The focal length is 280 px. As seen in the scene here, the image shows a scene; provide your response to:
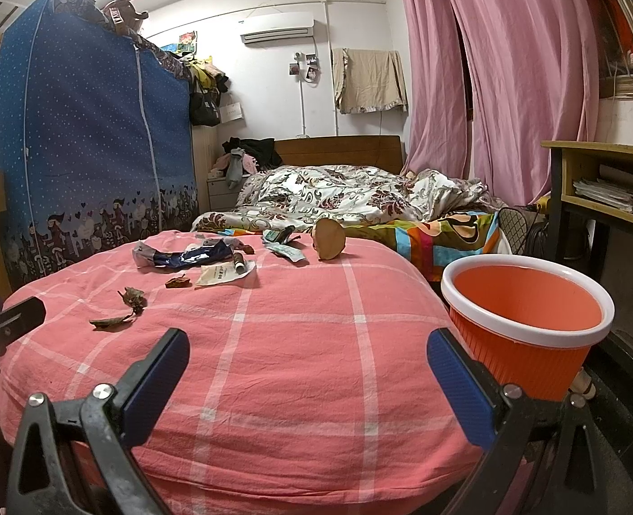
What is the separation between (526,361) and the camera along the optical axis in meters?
0.215

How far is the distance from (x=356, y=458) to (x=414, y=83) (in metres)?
2.238

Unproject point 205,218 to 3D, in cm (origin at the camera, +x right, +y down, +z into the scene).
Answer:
(-43.2, -15.2, 101.1)

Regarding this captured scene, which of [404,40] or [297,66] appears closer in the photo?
[404,40]

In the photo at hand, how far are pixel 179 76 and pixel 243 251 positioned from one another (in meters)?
2.096

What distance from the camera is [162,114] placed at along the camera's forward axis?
1407mm

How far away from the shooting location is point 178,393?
16.2 cm

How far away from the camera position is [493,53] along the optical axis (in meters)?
0.880

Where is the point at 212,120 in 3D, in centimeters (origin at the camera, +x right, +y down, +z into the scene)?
(-89.4, -118.3, 206.6)

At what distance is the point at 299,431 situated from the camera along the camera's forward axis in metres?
0.154

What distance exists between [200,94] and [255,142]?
0.810 meters

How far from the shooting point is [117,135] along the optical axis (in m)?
0.979

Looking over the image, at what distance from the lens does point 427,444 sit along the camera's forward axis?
14.7 cm

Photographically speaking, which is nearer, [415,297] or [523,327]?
[523,327]

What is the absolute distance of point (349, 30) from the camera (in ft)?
7.667

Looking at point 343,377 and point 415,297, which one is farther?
point 415,297

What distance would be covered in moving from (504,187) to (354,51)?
224.9cm
